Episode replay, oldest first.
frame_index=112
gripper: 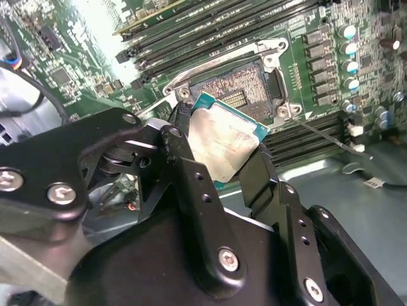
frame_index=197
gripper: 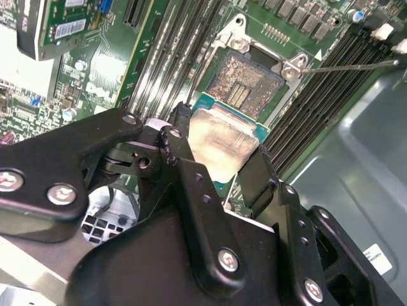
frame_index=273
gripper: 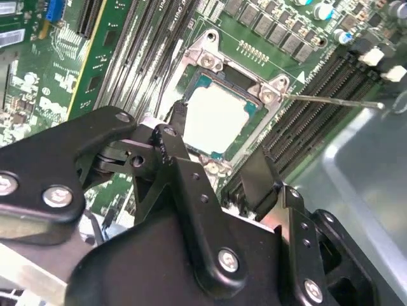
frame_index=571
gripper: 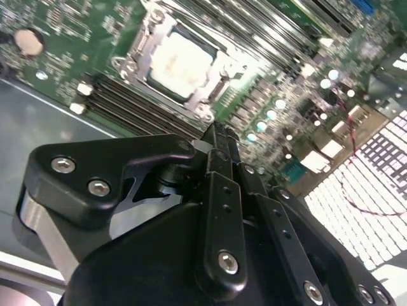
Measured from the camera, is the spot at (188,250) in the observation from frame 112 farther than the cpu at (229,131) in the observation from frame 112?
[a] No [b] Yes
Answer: [a] No
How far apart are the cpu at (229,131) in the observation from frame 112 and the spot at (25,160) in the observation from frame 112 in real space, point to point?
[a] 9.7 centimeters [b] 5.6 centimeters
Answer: [a] 9.7 centimeters
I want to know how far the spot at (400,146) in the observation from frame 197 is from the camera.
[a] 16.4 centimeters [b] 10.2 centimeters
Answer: [a] 16.4 centimeters
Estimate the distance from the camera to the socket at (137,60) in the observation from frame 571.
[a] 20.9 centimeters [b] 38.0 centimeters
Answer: [a] 20.9 centimeters
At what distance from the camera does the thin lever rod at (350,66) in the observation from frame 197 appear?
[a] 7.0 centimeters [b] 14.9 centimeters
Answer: [b] 14.9 centimeters
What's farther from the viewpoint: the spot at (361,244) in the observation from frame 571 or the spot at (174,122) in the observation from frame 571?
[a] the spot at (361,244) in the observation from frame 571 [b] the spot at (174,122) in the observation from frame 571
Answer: [b] the spot at (174,122) in the observation from frame 571
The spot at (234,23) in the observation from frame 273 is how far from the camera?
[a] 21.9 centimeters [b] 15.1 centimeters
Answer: [b] 15.1 centimeters
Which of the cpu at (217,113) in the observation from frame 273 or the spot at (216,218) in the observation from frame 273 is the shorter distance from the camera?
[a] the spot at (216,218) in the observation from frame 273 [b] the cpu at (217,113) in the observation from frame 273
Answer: [a] the spot at (216,218) in the observation from frame 273
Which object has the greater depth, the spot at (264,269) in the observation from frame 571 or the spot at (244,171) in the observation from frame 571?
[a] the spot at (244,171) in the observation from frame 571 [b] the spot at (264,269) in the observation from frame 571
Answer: [a] the spot at (244,171) in the observation from frame 571
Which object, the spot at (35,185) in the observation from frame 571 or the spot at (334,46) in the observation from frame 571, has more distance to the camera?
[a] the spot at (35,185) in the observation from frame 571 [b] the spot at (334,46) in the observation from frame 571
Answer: [b] the spot at (334,46) in the observation from frame 571
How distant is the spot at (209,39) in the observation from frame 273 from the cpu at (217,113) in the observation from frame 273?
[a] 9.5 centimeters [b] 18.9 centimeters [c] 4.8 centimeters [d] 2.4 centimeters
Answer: [c] 4.8 centimeters
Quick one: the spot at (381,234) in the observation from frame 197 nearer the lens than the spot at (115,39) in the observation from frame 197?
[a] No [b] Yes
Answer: [b] Yes
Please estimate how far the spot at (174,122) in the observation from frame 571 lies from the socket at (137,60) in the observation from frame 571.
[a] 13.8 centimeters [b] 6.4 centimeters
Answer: [b] 6.4 centimeters
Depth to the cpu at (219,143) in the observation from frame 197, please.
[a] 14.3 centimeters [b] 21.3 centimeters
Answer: [a] 14.3 centimeters
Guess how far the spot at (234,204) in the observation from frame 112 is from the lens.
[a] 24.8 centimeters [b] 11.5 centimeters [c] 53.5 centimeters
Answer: [a] 24.8 centimeters
